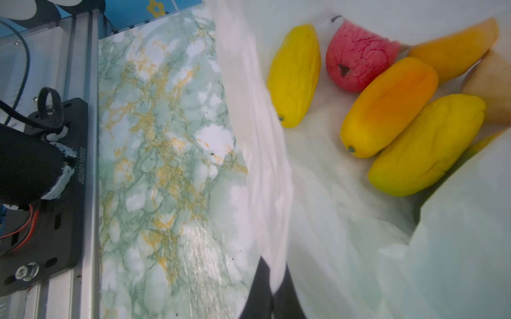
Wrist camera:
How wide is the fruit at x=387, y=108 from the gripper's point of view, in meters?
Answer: 0.048 meters
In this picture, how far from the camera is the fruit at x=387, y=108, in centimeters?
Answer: 15.7 centimeters
